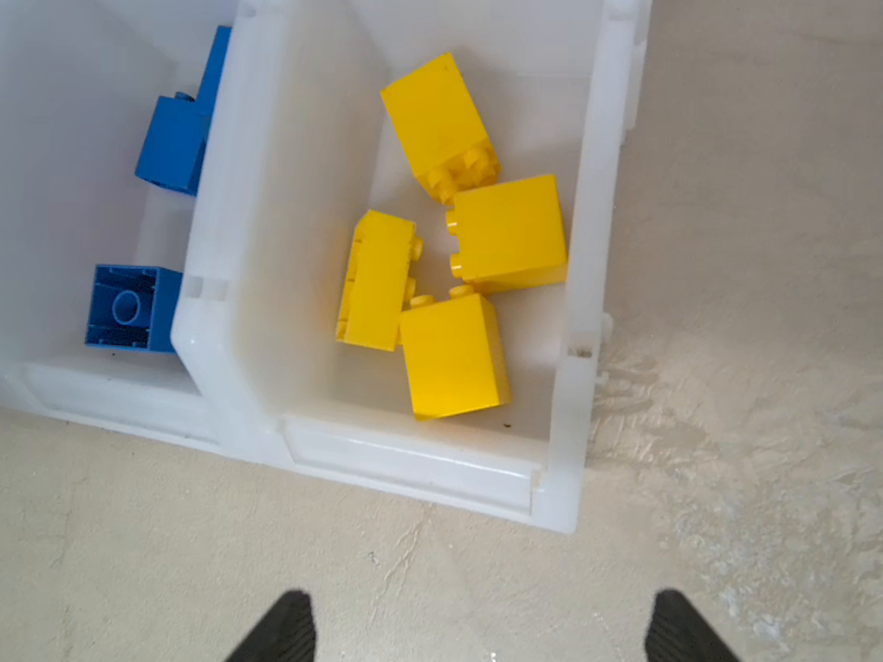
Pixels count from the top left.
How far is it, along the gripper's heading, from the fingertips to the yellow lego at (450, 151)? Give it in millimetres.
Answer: 153 millimetres
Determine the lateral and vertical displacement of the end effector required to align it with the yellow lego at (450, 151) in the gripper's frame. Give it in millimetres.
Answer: 10 millimetres left; 46 millimetres up
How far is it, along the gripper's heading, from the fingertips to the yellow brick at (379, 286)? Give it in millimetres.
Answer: 131 millimetres
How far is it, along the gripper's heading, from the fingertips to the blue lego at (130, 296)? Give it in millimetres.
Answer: 150 millimetres
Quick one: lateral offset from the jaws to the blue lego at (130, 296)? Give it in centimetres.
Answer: 14.6 centimetres left
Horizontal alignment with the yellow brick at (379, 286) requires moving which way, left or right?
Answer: Left
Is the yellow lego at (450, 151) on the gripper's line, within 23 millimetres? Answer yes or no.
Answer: No
